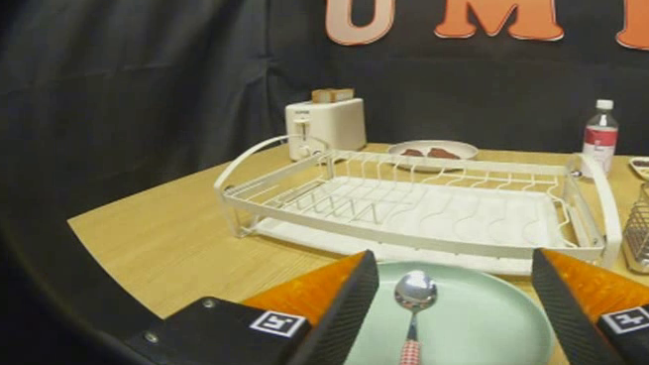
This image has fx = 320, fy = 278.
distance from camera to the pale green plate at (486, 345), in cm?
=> 18.7
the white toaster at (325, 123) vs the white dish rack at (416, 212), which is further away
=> white toaster
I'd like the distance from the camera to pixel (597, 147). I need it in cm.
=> 39.9
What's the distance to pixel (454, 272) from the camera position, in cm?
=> 26.5
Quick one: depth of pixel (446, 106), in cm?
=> 79.2
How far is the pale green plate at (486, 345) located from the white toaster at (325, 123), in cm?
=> 59.2
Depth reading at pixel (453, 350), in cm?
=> 19.4
